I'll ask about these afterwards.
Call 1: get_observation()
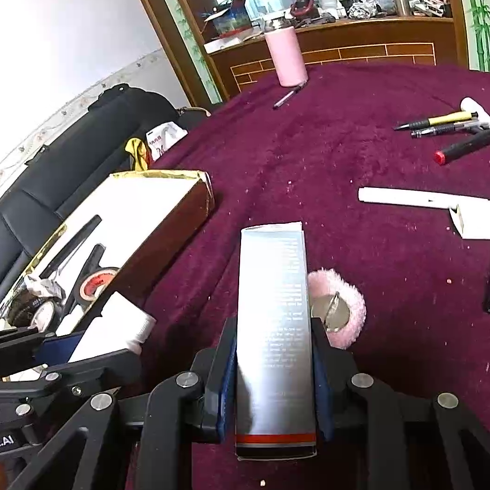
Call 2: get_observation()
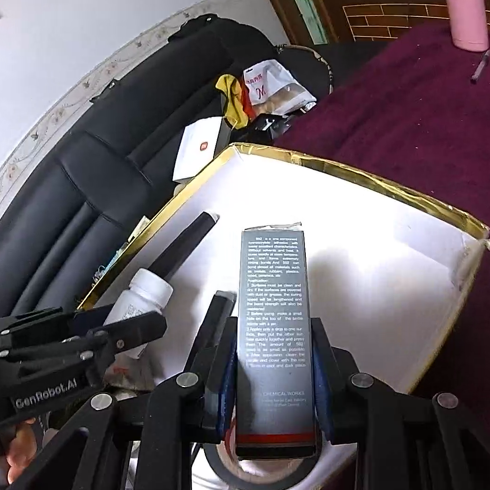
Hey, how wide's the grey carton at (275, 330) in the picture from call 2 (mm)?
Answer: 27 millimeters
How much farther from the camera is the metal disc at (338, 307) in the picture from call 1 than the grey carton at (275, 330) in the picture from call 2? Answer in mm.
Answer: 69 millimeters
